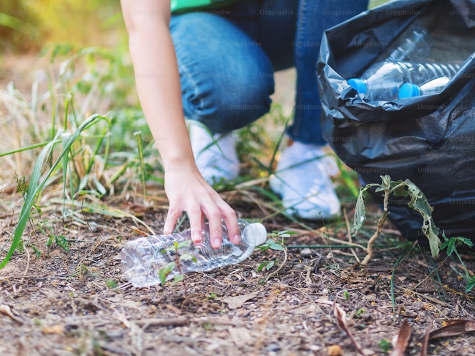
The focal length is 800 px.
<question>What depth does the camera see the wilted leaf located at (426, 216) at?</question>
<answer>about 109.2 centimetres</answer>
<question>Say how far the black garbage bag located at (468, 121) is from the wilted leaf located at (426, 216).</question>
<answer>about 15.1 centimetres</answer>
<question>Could you estimate how far the white sneaker located at (306, 182) is from the camera?</question>
<answer>about 147.5 centimetres</answer>
<question>What's the real length of the wilted leaf located at (426, 216), longest dimension?</question>
<answer>about 11.2 centimetres</answer>
